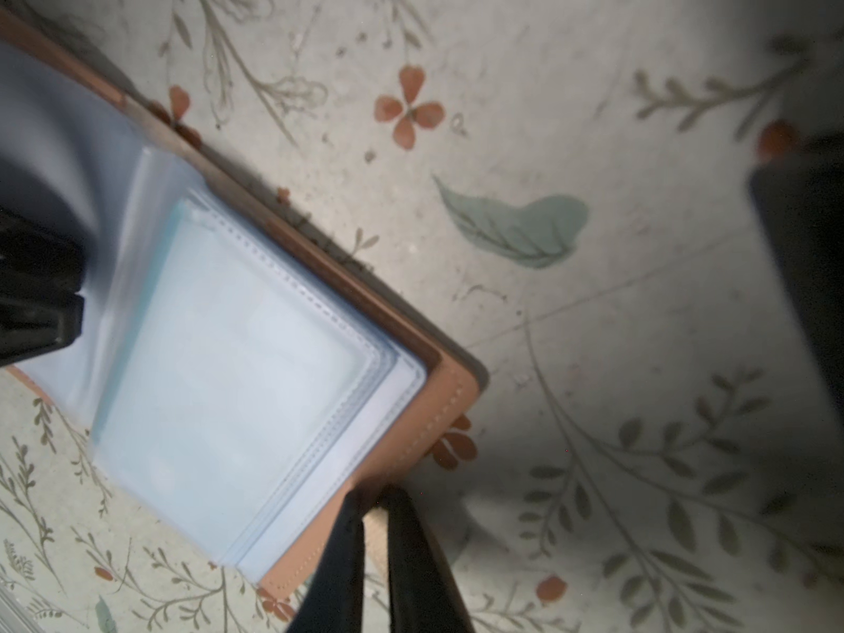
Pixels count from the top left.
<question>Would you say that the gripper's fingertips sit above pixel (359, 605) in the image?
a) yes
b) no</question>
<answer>a</answer>
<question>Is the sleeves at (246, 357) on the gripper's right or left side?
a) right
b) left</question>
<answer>b</answer>
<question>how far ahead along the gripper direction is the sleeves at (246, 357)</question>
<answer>0.011 metres</answer>
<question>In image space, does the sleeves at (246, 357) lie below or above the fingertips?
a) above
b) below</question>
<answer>a</answer>
